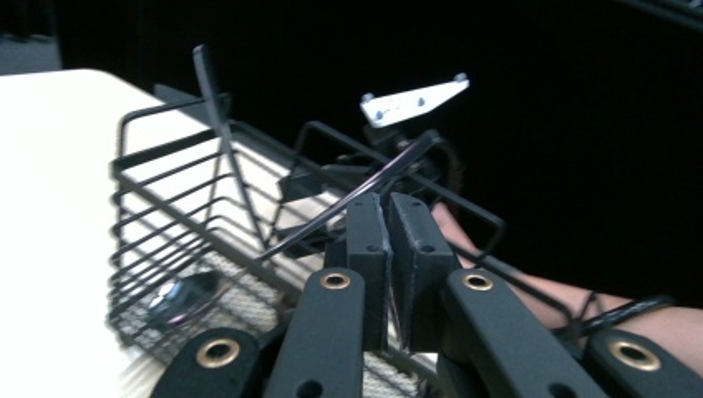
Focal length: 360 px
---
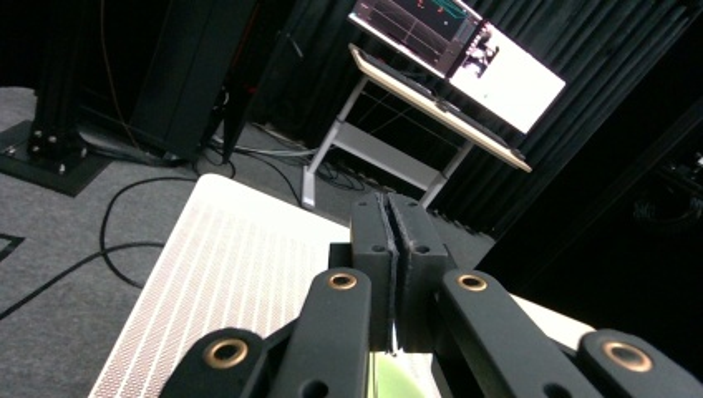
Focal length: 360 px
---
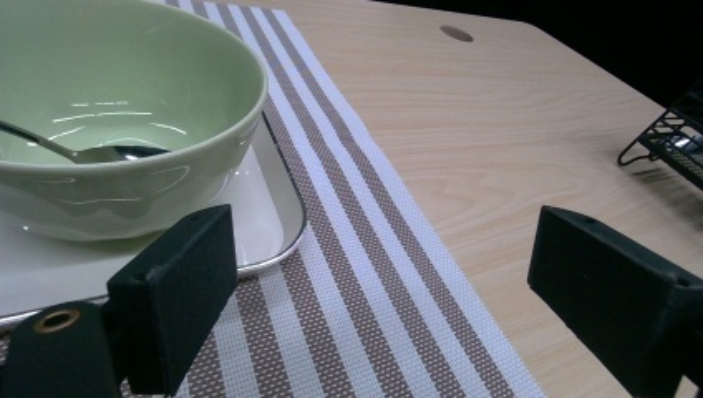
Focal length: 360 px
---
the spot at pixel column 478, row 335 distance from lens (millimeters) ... 172
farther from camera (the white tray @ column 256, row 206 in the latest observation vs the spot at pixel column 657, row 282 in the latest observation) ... white tray @ column 256, row 206 in the latest observation
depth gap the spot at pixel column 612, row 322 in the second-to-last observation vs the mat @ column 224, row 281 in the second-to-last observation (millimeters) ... 1161
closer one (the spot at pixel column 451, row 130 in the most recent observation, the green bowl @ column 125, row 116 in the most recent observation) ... green bowl @ column 125, row 116 in the most recent observation
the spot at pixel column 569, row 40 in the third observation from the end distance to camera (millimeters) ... 930
